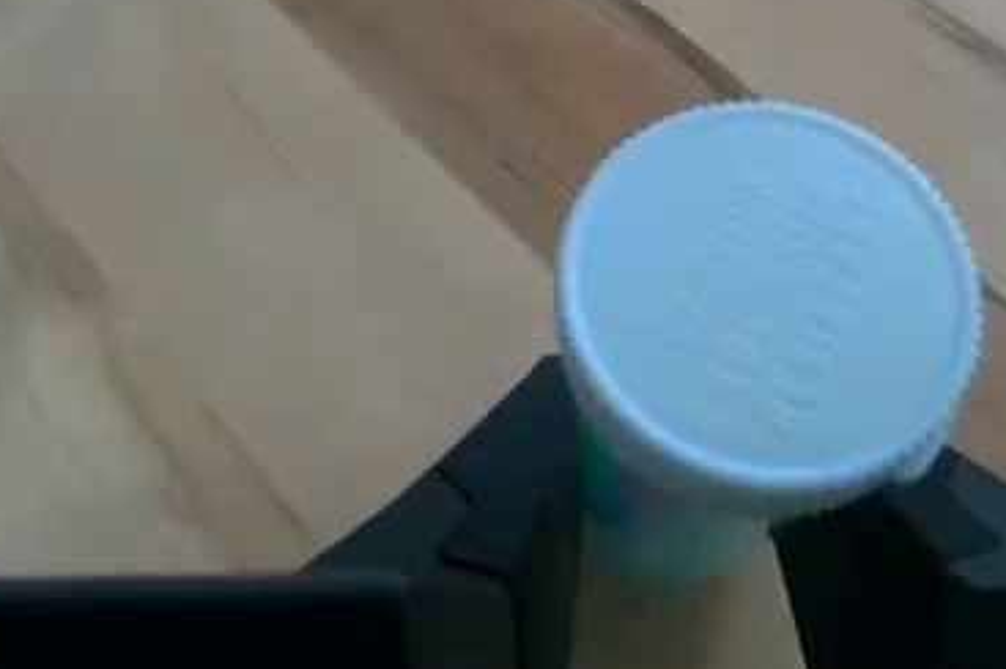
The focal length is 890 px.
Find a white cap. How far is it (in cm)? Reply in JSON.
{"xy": [768, 275], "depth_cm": 6.1}
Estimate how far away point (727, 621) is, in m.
0.105
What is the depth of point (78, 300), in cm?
11.5
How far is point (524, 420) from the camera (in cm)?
8.5
